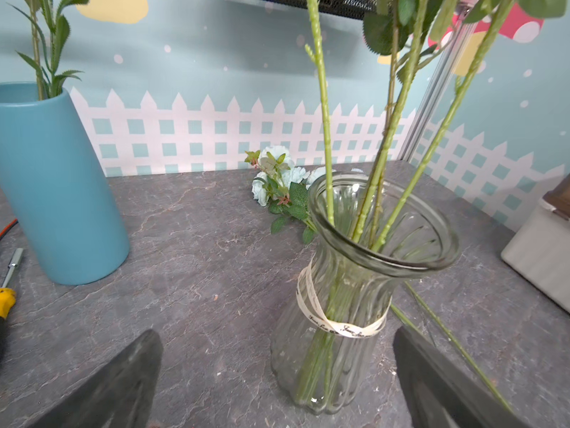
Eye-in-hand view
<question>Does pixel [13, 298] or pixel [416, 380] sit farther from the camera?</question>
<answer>pixel [13, 298]</answer>
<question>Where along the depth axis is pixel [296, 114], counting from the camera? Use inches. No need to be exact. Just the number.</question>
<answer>25</answer>
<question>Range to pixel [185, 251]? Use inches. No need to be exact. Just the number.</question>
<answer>15</answer>
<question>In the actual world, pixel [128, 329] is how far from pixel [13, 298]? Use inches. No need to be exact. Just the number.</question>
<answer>5</answer>
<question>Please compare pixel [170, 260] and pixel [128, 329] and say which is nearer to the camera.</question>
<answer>pixel [128, 329]</answer>
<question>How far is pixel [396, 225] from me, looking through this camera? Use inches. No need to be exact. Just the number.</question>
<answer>8</answer>
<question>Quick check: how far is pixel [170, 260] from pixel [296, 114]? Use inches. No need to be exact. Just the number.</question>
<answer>19</answer>
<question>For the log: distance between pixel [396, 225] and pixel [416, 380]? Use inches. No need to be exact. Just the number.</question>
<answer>5</answer>
